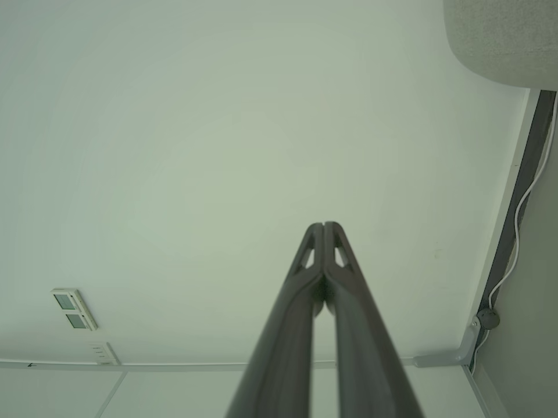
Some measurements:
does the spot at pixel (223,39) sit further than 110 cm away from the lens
nope
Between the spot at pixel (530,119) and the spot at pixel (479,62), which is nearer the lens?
spot at pixel (479,62)
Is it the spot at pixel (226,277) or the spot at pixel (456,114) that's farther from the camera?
spot at pixel (226,277)
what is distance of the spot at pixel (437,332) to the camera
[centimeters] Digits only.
85.6
